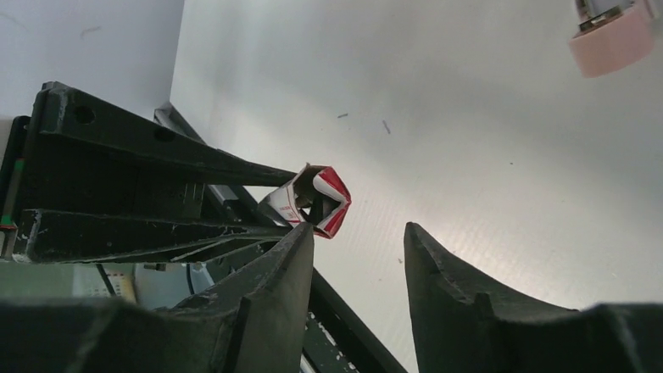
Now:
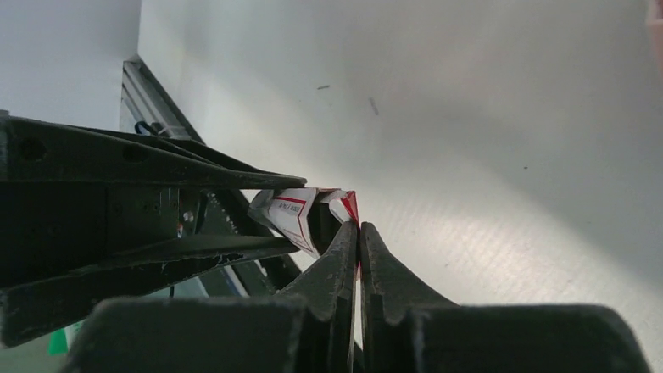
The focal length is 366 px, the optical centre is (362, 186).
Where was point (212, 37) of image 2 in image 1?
[242, 81]
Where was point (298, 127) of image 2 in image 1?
[320, 151]
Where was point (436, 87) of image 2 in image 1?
[436, 107]
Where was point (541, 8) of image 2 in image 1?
[513, 42]
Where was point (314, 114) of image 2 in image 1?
[335, 138]
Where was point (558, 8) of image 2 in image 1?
[525, 41]
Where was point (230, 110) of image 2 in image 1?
[257, 142]
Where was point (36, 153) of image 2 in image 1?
moved
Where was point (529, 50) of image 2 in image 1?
[506, 73]
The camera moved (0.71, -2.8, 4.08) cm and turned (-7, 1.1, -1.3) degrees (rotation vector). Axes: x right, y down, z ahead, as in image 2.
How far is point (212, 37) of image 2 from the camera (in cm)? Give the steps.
In image 1: (242, 81)
Lens distortion: small
Corrected for the turn = (242, 81) rotated by (7, -1.1, 1.3) degrees = (232, 27)
Disparity in x = 232 - 212 = 20 px
Pixels from centre = 232 - 362 = -130 px
Depth = (focal length * move right - pixels from centre * move ahead) / disparity = (366 * 0.71 - (-130) * 4.08) / 20 = (259.86 - (-530.4)) / 20 = 790.26 / 20 = 39.5 cm
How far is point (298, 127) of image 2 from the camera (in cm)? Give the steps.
In image 1: (320, 151)
Lens distortion: small
Corrected for the turn = (320, 151) rotated by (7, -1.1, 1.3) degrees = (313, 104)
Disparity in y = 104 - 127 = -23 px
Pixels from centre = 104 - 186 = -82 px
Depth = (focal length * move down - pixels from centre * move ahead) / disparity = (366 * (-2.8) - (-82) * 4.08) / (-23) = (-1024.8 - (-334.56)) / (-23) = -690.24 / (-23) = 30.0 cm
